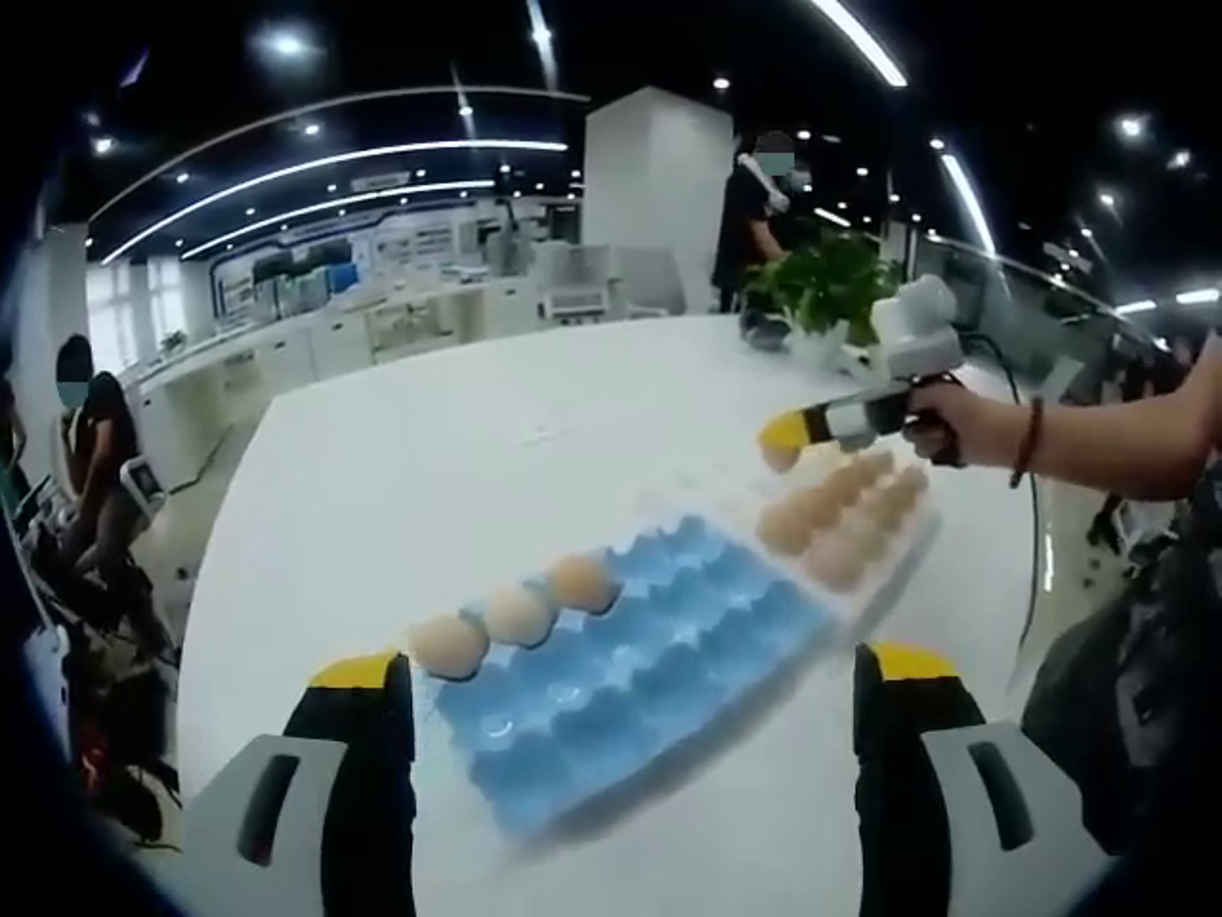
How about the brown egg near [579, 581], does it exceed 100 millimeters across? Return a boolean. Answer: False
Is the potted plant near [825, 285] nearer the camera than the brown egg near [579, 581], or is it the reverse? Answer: The brown egg.
